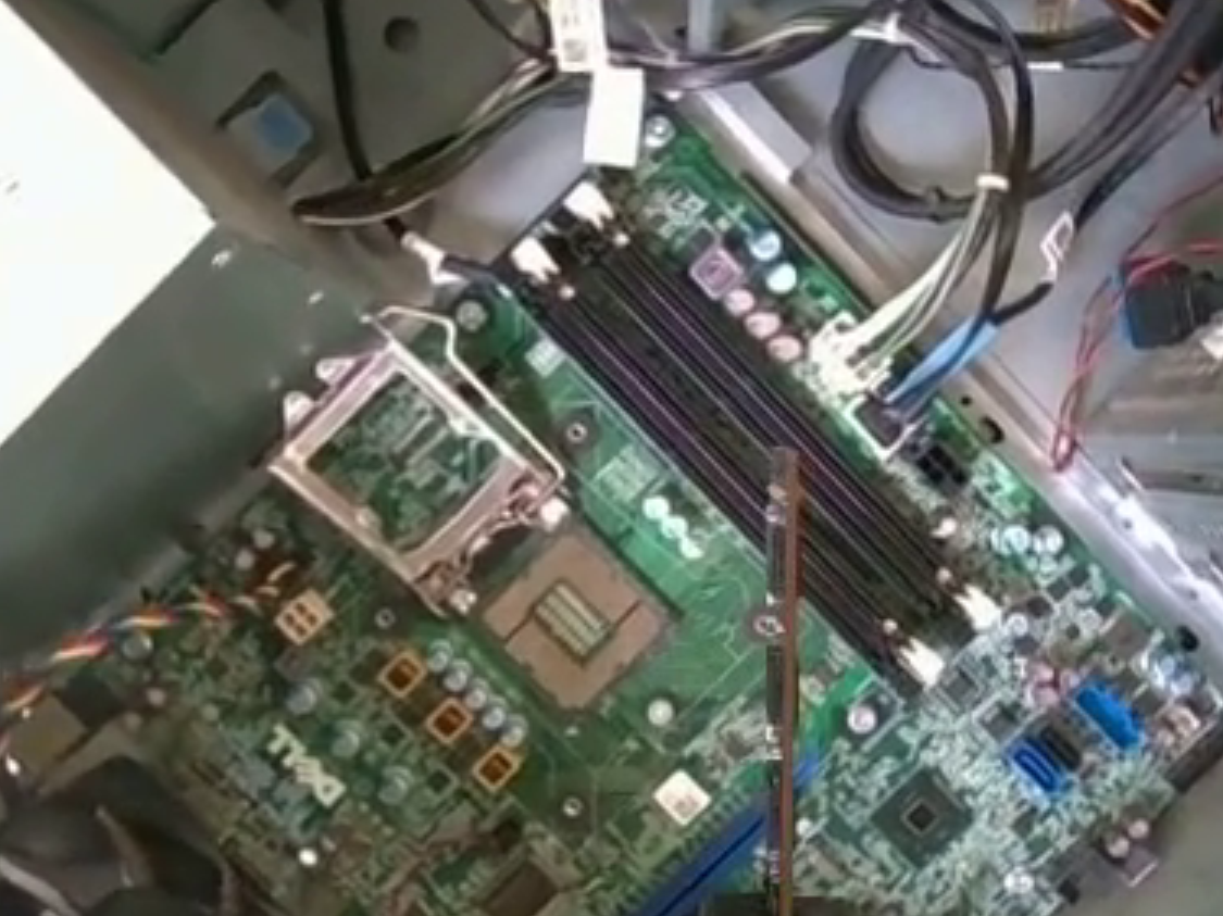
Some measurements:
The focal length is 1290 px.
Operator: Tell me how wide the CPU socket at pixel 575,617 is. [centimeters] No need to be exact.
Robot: ~4 cm
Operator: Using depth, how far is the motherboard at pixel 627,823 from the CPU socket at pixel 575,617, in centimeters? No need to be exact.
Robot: ~6 cm
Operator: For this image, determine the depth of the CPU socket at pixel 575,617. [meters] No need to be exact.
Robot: ~0.36 m
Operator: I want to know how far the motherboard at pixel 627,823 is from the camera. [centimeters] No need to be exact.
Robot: ~37 cm
